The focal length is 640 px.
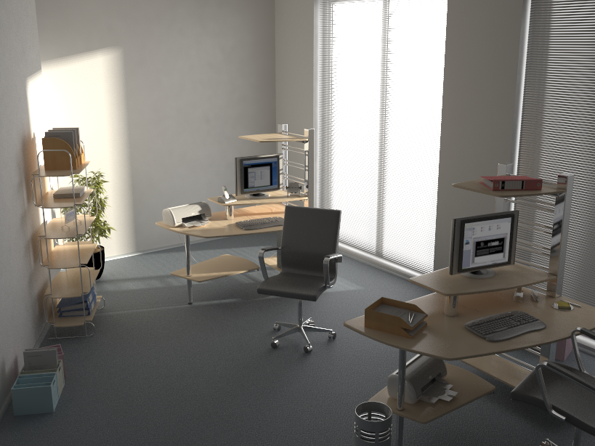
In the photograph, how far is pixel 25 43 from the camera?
5.25 m

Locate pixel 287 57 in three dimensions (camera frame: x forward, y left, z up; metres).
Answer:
(7.81, 0.12, 2.02)

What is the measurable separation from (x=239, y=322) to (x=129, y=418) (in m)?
1.59

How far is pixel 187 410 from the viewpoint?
14.2ft

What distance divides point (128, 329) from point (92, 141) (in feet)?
7.79

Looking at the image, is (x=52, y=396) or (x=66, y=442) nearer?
(x=66, y=442)

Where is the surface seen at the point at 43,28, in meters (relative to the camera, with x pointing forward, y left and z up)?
(6.42, 2.52, 1.93)

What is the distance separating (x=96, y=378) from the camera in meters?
4.76

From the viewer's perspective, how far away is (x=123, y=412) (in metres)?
4.33

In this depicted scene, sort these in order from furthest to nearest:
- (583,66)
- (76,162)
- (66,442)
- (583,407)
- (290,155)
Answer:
(290,155) → (76,162) → (583,66) → (66,442) → (583,407)

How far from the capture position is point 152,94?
7208 millimetres

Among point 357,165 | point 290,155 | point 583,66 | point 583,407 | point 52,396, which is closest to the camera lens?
point 583,407

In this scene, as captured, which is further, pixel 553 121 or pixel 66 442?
pixel 553 121

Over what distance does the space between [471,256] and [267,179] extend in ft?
9.01

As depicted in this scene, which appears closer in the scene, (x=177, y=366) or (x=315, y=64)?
(x=177, y=366)

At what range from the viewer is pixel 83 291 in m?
5.37

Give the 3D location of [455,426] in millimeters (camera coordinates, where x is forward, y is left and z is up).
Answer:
(4124, -1009, -1303)

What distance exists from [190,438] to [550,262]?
2.58 m

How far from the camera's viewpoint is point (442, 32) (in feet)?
19.2

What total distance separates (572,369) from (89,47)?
5493 mm

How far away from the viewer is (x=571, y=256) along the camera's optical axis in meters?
5.15

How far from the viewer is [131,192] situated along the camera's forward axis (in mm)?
7326

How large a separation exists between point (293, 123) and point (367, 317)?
4497 millimetres
